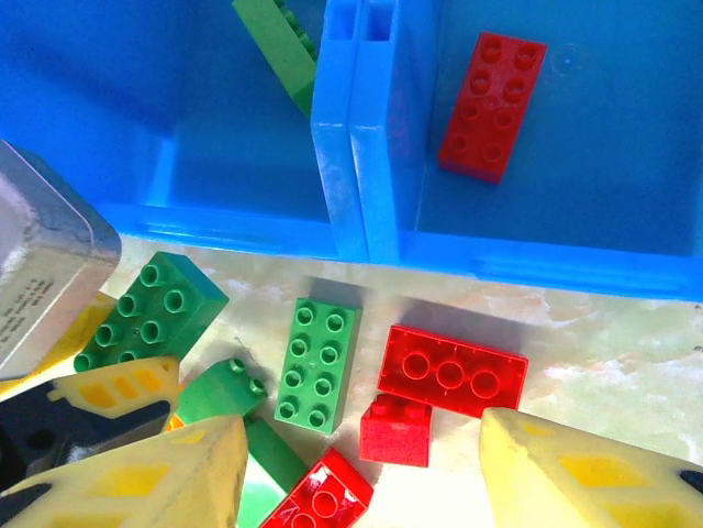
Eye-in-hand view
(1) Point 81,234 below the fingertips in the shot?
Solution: No.
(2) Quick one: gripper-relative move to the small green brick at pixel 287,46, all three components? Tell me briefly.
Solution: Roughly 3.6 cm left, 8.2 cm up and 17.0 cm forward.
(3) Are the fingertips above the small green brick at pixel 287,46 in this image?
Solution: No.
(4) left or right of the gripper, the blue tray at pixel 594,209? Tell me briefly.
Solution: Pretty sure it's right.
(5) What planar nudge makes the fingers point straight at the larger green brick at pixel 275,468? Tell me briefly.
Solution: Go 4.1 cm left and 10.8 cm down.
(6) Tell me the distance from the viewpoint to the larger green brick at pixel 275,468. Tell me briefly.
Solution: That's 21.1 cm.
